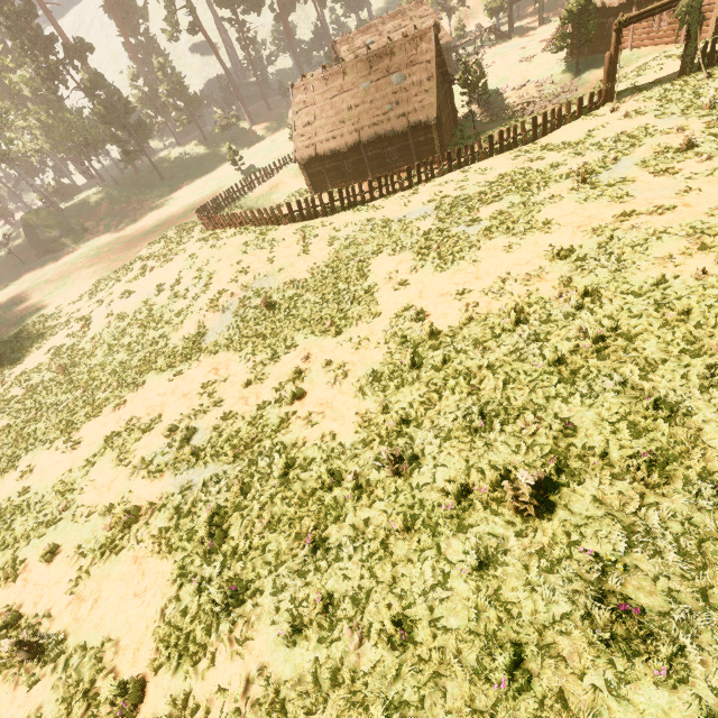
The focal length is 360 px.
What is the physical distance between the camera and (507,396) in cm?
813

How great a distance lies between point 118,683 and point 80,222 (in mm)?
60366

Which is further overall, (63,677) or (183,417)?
(183,417)

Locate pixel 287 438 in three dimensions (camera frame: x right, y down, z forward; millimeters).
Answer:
(-2079, 2308, 10477)

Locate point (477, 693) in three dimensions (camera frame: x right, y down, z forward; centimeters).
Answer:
(145, 410, 439)

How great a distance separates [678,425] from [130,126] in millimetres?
68226

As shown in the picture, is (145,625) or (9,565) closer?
(145,625)

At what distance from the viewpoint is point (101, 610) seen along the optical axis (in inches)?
320

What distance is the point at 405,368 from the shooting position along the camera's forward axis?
34.4 ft

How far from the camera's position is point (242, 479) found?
9656 millimetres

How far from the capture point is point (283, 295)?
17578mm

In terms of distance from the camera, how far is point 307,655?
559 centimetres

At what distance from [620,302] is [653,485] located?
217 inches

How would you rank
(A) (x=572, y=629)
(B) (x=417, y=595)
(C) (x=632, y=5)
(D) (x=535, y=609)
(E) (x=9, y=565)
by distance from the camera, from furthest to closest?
1. (C) (x=632, y=5)
2. (E) (x=9, y=565)
3. (B) (x=417, y=595)
4. (D) (x=535, y=609)
5. (A) (x=572, y=629)

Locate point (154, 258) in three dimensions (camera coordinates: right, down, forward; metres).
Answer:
(-14.40, -7.06, 25.25)

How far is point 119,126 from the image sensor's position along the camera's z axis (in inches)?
1944

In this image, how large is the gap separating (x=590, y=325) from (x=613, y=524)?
17.7 ft

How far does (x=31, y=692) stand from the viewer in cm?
735

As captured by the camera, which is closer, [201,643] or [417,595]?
[417,595]

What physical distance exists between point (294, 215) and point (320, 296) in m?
7.76

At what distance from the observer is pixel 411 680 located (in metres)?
4.81

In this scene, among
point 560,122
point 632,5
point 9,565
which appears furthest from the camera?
point 632,5

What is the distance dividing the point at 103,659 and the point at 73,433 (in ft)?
34.7
